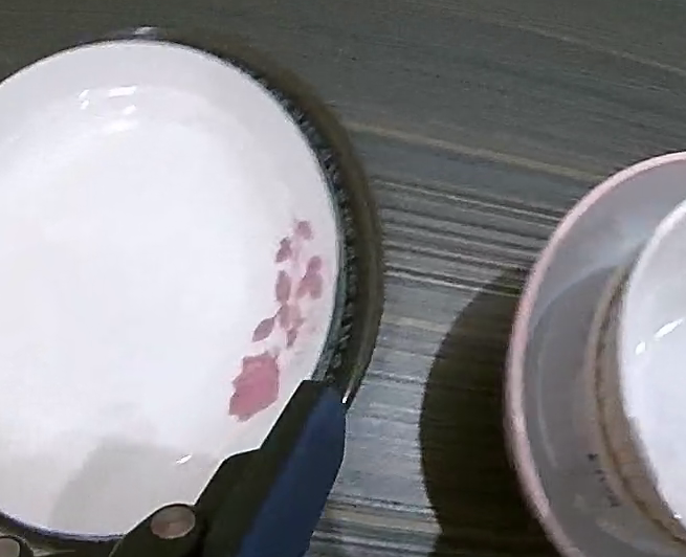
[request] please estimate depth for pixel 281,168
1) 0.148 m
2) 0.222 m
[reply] 2
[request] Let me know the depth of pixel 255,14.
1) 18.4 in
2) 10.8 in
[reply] 2
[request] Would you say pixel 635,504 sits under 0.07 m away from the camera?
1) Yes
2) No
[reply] 2
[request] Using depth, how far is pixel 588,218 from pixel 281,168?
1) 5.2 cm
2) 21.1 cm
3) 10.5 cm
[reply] 3
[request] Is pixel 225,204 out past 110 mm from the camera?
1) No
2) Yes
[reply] 2
